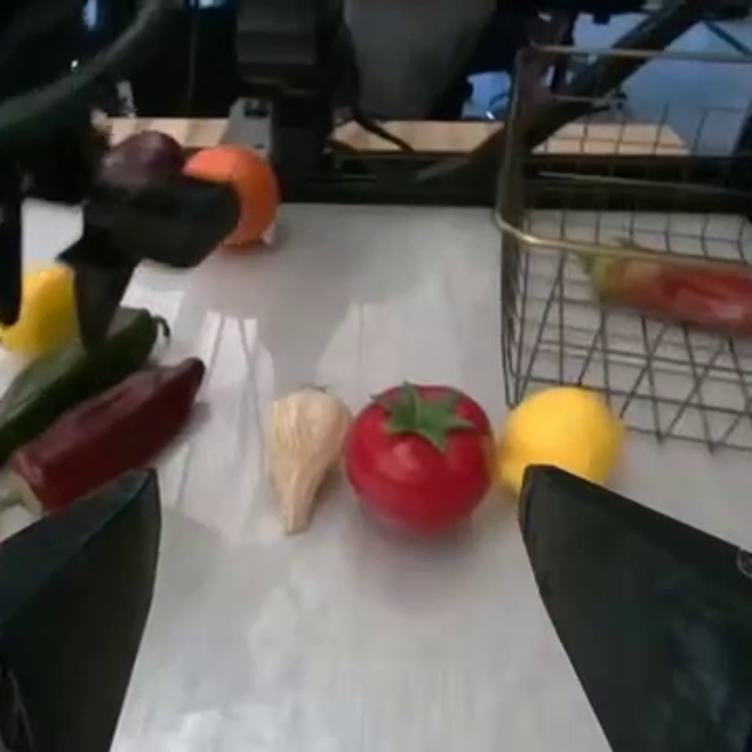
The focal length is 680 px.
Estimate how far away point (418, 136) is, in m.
0.66
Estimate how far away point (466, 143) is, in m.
0.64
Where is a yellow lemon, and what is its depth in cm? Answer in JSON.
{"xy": [560, 429], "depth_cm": 31.3}
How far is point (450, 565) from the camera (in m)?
0.31
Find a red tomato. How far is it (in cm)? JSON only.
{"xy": [418, 439], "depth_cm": 29.0}
